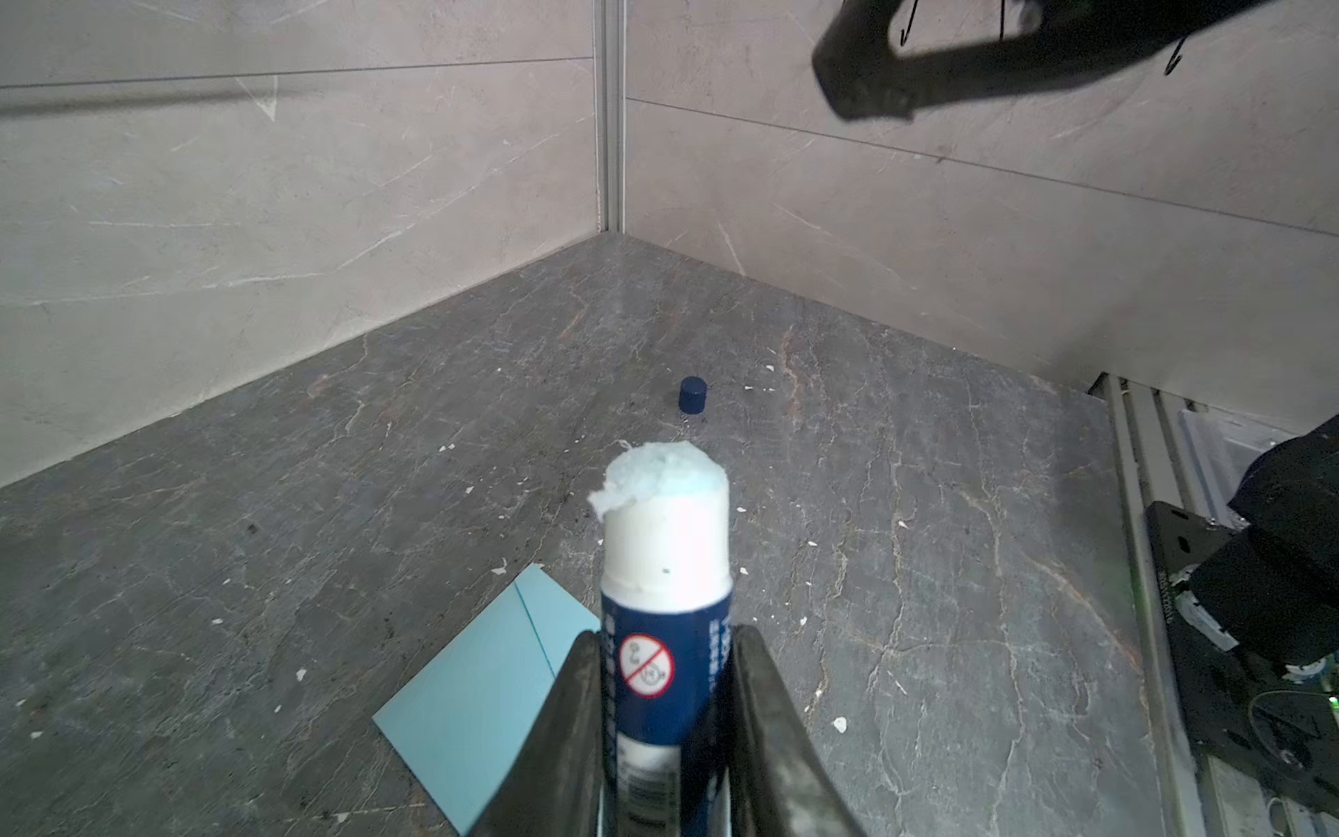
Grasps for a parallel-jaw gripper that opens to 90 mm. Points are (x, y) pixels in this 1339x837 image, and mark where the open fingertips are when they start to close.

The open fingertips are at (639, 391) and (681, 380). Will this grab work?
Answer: No

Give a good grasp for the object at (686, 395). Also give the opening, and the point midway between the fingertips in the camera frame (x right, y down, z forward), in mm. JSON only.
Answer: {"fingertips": [[669, 398], [715, 405]], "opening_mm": 45, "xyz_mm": [22, 5, 453]}

